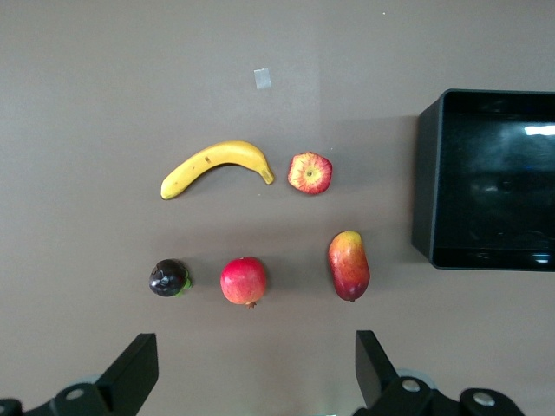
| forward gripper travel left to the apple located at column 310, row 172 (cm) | 35.9 |
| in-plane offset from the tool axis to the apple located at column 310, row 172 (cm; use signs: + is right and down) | +5.5, -9.0 |
